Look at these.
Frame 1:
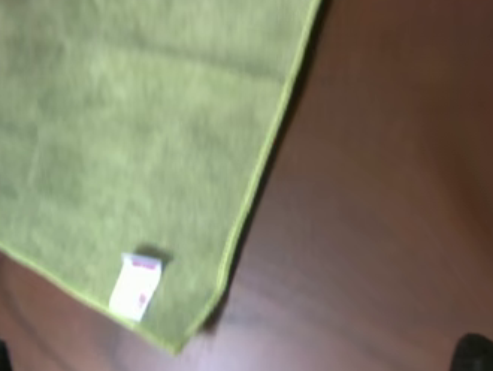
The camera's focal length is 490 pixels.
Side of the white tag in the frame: left.
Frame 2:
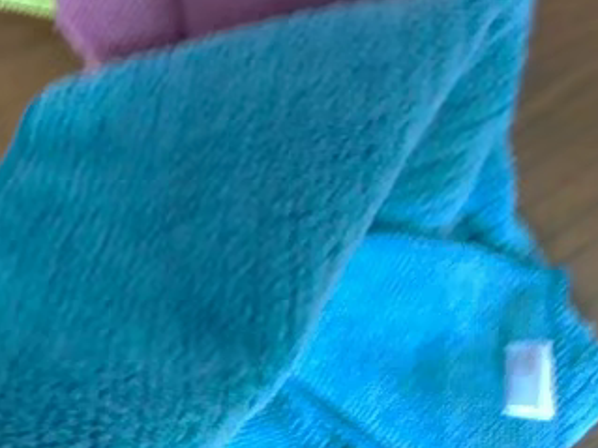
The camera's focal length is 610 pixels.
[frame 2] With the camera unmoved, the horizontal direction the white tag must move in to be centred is left.
